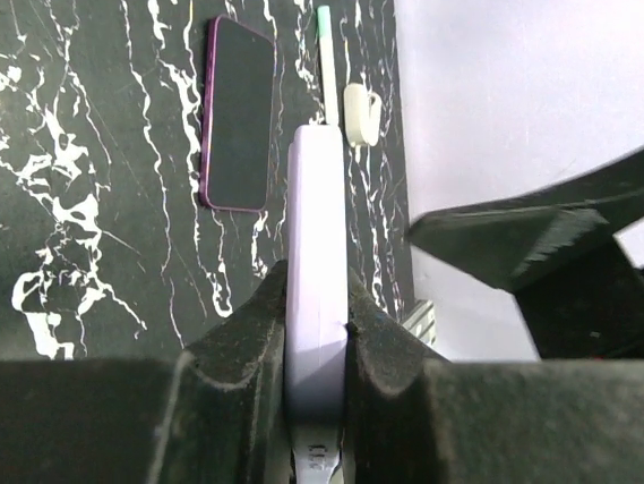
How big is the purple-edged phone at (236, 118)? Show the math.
Actual size ≈ 14.5 cm
Edge pixels: (232, 208), (242, 25)
Size in pixels = √((242 - 232)² + (208 - 25)²) = 183 px
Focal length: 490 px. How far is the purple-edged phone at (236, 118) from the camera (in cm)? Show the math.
Depth = focal length · actual size / size in pixels = 490 · 14.5 / 183 = 38.8 cm
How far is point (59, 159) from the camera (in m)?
0.272
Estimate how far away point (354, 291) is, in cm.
11.7
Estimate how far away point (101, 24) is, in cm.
29.2
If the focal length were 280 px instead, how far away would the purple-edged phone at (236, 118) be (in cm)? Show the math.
Depth = focal length · actual size / size in pixels = 280 · 14.5 / 183 = 22.2 cm
